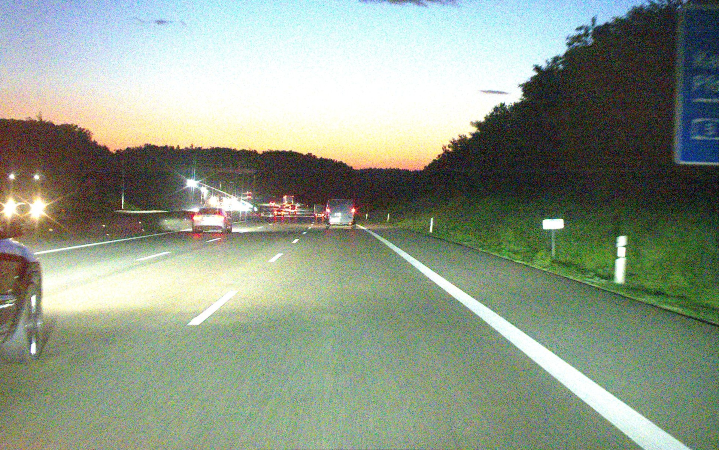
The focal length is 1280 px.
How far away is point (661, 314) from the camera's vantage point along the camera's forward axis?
1876cm

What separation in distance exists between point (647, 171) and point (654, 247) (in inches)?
399

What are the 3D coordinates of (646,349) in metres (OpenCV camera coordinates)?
(3.16, 1.40, 14.03)

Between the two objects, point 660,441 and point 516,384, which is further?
point 516,384

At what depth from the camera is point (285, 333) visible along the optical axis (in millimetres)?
15253

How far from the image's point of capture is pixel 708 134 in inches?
953

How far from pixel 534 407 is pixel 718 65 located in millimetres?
15933

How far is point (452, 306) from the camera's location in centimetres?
1954

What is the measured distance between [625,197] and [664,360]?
132ft

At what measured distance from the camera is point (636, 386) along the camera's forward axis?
11124mm

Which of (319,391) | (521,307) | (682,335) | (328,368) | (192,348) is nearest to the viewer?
(319,391)

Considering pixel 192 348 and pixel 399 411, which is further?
pixel 192 348

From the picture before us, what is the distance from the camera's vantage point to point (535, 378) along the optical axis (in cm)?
1149

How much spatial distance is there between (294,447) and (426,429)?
1.17 metres

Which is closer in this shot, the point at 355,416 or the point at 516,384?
the point at 355,416

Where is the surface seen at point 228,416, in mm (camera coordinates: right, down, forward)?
(-922, 1392, 9187)

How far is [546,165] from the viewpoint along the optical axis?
7137 cm

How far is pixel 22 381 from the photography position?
35.6 ft

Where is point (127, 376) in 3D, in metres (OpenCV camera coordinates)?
(-2.01, 1.36, 11.25)

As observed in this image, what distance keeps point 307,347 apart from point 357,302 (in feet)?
20.0

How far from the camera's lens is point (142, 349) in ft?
43.9

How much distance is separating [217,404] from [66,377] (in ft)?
6.57

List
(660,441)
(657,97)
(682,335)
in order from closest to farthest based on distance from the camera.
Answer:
(660,441)
(682,335)
(657,97)
